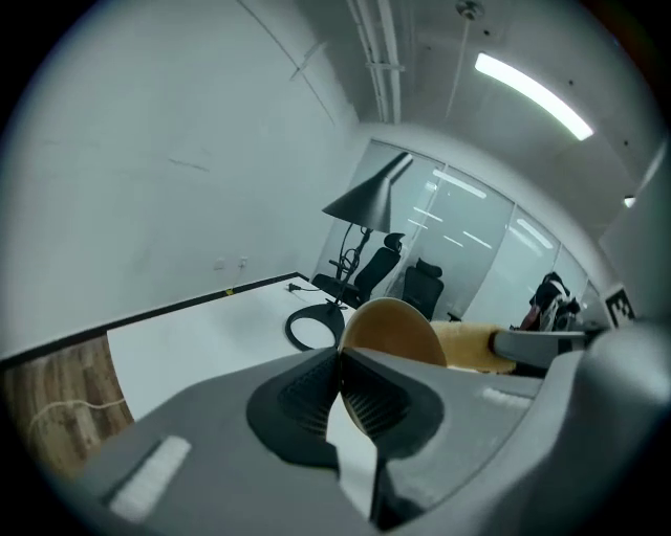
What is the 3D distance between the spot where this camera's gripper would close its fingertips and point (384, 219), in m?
0.234

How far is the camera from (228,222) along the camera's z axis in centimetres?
106.0

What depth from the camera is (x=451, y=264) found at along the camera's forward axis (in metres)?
1.689

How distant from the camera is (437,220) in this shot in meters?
1.694

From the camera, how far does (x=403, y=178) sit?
5.807 ft

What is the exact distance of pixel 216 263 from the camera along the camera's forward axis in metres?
1.123

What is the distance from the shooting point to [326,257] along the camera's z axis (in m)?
2.268

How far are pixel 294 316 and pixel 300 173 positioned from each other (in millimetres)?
1525

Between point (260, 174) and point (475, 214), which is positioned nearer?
point (260, 174)

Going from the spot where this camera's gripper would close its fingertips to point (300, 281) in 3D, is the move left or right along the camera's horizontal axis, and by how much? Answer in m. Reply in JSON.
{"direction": "left", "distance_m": 0.150}

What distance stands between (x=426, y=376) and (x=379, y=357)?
3.3 cm

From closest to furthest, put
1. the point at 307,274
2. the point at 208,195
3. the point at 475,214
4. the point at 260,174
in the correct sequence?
1. the point at 208,195
2. the point at 260,174
3. the point at 475,214
4. the point at 307,274

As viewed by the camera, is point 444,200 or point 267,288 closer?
point 267,288

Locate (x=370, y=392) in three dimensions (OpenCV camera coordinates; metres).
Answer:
(0.019, 0.068, 0.074)

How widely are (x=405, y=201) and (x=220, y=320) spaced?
211.3cm

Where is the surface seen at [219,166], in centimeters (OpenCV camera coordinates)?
(-77.3, -67.7, 79.4)

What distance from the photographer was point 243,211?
1.134 metres

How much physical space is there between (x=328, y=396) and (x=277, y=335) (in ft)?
0.843

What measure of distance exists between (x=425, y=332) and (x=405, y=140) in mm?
2453

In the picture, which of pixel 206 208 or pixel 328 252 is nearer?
pixel 206 208

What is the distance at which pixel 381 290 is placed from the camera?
6.758 ft

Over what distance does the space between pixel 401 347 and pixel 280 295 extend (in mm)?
387

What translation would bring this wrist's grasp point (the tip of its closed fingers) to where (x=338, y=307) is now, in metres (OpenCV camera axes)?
(-0.004, 0.062, 0.358)

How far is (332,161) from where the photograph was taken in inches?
67.38

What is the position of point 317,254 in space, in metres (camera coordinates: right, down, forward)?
(-0.291, -0.212, 2.311)

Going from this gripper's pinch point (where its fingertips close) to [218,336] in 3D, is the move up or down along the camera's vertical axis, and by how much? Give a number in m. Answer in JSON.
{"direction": "down", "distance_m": 0.070}

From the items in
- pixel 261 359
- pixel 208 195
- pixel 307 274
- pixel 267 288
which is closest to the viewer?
pixel 261 359
